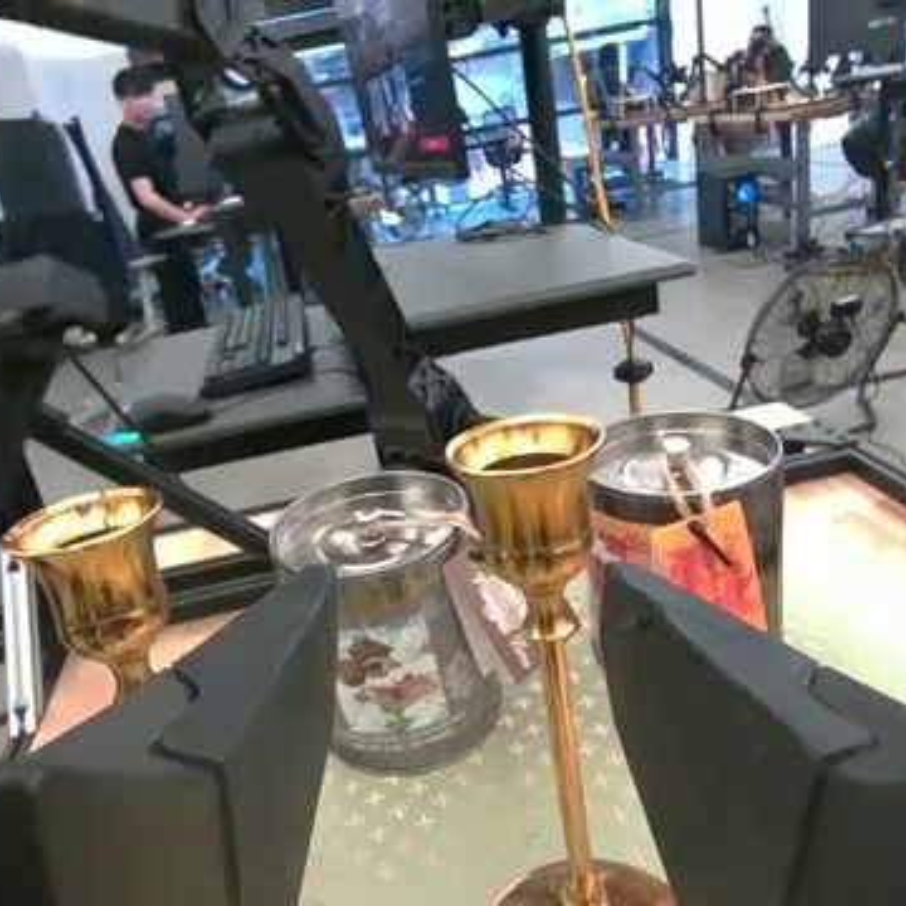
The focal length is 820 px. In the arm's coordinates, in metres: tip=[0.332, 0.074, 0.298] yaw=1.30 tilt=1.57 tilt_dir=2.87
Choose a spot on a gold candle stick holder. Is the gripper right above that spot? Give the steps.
Gold candle stick holder: pixel (111, 605)
Going straight down, the gripper lands: below the picture
Offset right in the picture ~ -0.072 m
Offset up in the picture ~ 0.044 m
Picture right, in the arm's axes = (cos(yaw), sin(yaw)) = (cos(1.30), sin(1.30)) = (0.267, 0.964)
Picture up, in the arm's axes = (-sin(yaw), cos(yaw)) = (-0.964, 0.267)
Move = offset right * picture right + offset up * picture up = -0.072 * (0.267, 0.964) + 0.044 * (-0.964, 0.267) = (-0.062, -0.058) m
Goal = tip + move = (0.332, 0.074) + (-0.062, -0.058) = (0.270, 0.016) m
Distance to move = sqrt((-0.062)**2 + (-0.058)**2) = 0.085 m
Lined up (within 0.02 m)? 0.085 >= 0.02, so no
